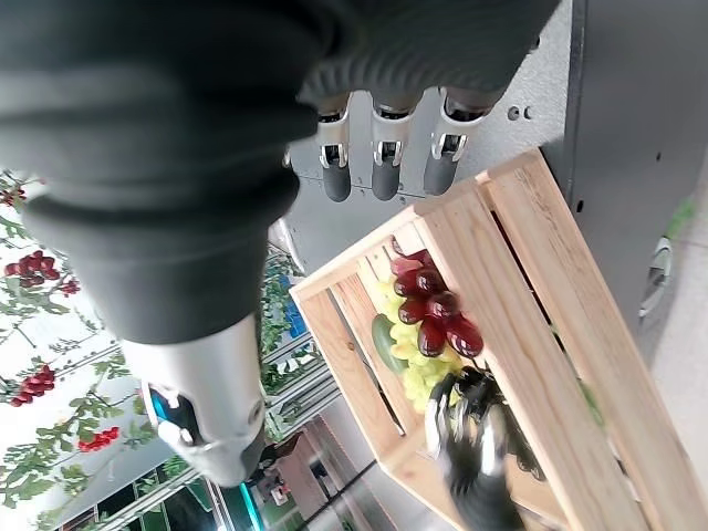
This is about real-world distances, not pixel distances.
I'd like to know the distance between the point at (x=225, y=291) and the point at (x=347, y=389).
approximately 53.7 cm
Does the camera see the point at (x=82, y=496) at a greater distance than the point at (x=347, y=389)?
yes
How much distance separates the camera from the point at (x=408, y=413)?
approximately 59.1 cm
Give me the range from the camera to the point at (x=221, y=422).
approximately 8.4 cm
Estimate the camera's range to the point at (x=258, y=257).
approximately 6.9 cm
